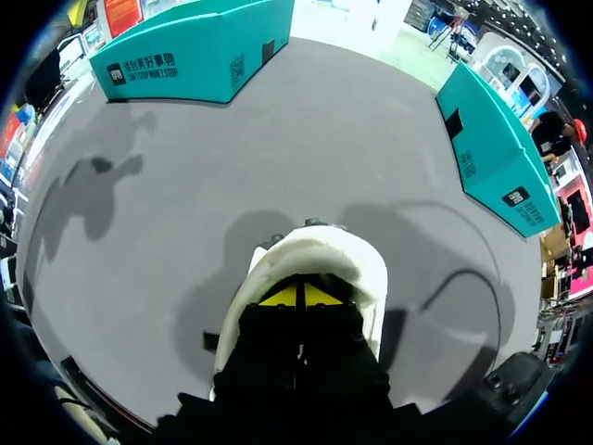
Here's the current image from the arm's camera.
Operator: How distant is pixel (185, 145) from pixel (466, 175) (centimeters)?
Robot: 43.0 centimeters
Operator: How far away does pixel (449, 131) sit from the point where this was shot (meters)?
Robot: 0.295 meters
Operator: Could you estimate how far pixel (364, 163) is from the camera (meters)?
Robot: 0.230 meters
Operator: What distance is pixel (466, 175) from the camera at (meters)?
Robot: 0.243 meters
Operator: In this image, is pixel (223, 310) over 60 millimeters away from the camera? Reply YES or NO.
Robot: YES
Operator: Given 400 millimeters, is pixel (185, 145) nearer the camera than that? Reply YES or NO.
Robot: YES
